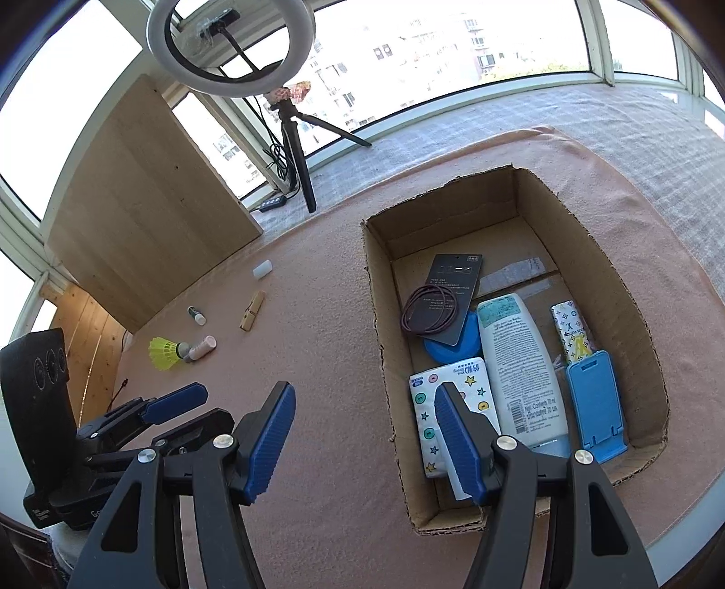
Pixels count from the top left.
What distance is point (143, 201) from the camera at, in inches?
14.8 in or so.
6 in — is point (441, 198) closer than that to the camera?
No
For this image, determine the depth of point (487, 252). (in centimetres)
Depth: 24.8 cm.
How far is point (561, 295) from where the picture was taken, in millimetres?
The camera is 196 mm from point (561, 295).
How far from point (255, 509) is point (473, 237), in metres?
That's roughly 0.361 m.
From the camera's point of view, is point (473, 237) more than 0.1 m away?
Yes
